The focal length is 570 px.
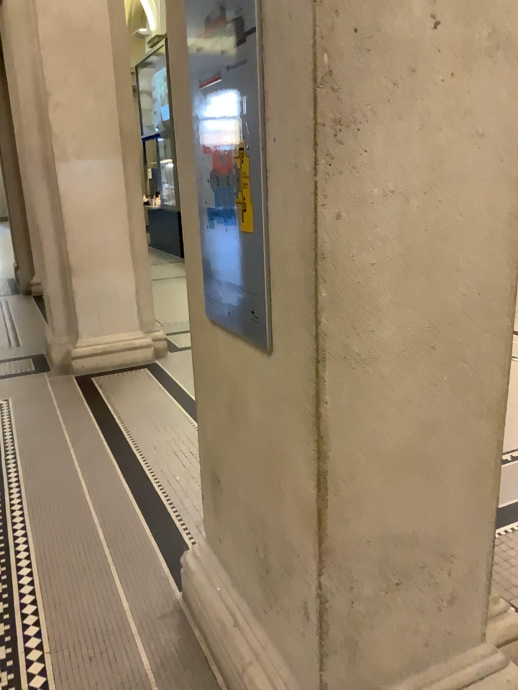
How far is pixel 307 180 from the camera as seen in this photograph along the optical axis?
110 cm

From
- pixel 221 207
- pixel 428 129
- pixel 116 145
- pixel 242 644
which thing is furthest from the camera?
pixel 116 145

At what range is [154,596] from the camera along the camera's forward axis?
7.40 feet

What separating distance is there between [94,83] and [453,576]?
174 inches

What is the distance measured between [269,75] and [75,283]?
3.97 m

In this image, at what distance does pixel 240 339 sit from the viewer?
1513 millimetres

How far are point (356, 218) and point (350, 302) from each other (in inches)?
6.6

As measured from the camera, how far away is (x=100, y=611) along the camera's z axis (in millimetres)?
2188

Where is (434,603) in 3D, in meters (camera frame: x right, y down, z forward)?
(0.46, 0.70, 1.51)

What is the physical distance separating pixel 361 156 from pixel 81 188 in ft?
13.2

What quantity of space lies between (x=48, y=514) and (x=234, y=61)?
7.76ft

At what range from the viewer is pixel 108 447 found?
3.51m

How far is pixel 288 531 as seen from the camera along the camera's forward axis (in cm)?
143

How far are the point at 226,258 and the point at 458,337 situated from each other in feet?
2.00

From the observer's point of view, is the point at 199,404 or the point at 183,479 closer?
the point at 199,404

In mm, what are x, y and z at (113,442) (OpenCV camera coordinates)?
(-900, 652, 3580)

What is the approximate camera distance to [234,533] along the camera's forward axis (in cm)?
183

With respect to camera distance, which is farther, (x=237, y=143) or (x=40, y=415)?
(x=40, y=415)

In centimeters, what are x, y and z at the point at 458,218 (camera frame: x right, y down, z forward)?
(44, -26, 125)

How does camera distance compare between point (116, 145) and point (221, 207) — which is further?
point (116, 145)

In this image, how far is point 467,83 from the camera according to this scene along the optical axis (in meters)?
1.17

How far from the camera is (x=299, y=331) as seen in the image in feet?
4.00

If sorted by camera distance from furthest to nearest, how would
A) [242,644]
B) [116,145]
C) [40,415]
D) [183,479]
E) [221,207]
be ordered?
[116,145], [40,415], [183,479], [242,644], [221,207]
